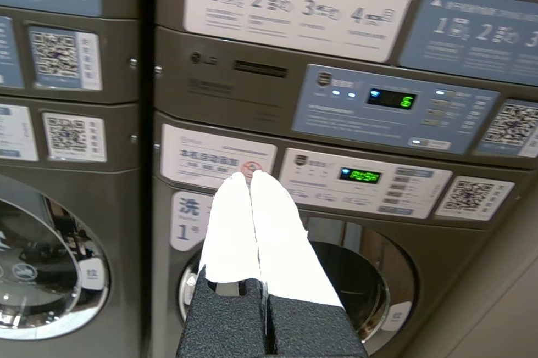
### Sliding the QR code label located at (75, 133) straight sideways out of the frame, which way is the longer trip, right or left?
right

### For the longest reach from an image edge to the QR code label located at (75, 133), should the arm enter from the right or left edge?
right

